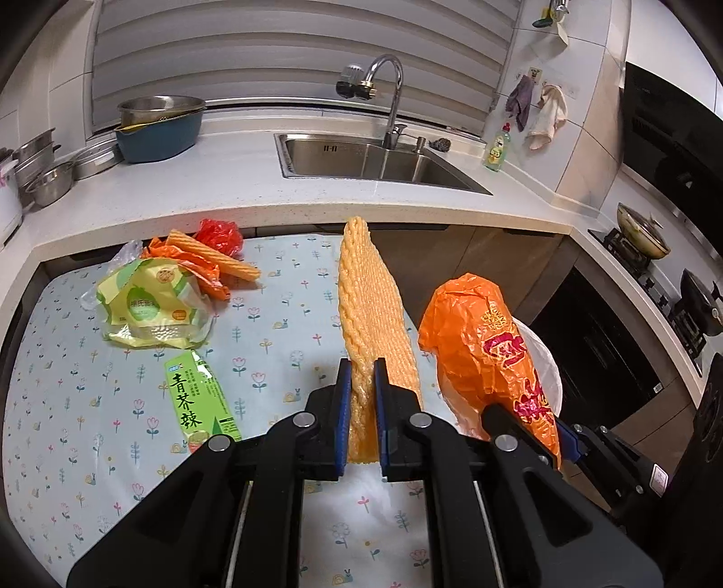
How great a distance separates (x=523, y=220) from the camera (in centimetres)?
65.7

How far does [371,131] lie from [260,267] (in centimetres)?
77.6

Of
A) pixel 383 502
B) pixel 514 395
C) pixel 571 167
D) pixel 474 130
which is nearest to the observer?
pixel 514 395

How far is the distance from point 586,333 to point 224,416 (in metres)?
1.11

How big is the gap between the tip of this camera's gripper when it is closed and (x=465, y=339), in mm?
59

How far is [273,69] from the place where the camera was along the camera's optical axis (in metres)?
0.66

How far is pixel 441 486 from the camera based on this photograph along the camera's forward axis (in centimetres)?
5.2

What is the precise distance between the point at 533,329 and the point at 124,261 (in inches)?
51.80

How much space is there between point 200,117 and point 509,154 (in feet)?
3.88

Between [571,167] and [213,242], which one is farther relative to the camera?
[571,167]

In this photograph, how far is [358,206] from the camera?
1.555ft

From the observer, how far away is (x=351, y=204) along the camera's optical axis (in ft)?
1.53

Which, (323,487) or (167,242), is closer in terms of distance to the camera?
(323,487)

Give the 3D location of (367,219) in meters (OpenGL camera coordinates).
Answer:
(0.009, 0.137, -0.499)

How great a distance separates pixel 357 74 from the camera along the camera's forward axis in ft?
1.82

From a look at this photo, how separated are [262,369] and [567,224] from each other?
1007 mm

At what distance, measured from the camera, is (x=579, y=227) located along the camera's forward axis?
0.78m

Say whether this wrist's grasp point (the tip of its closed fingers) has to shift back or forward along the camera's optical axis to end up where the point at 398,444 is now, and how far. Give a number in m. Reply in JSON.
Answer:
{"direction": "back", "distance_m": 0.060}

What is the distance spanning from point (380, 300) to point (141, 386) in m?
0.29

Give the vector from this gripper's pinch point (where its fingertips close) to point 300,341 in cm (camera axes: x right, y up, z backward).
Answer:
(-7.4, -2.2, -19.1)

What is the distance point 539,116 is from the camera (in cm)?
75.9

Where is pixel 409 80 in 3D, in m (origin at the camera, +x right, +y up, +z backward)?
(0.180, 0.818, -0.829)

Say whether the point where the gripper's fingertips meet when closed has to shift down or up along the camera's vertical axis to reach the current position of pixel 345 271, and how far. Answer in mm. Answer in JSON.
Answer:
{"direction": "up", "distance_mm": 46}

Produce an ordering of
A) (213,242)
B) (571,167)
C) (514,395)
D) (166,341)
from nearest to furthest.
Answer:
(514,395)
(166,341)
(213,242)
(571,167)

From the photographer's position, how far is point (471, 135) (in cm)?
107.9

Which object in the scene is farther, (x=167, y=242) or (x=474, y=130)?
(x=474, y=130)

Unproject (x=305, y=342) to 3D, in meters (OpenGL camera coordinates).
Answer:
(-0.068, -0.058, -0.322)
